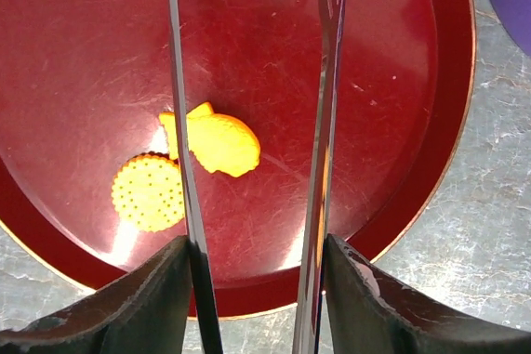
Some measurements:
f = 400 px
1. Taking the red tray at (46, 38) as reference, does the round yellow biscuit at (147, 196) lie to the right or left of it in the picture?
right
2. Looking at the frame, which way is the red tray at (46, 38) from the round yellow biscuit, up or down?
up
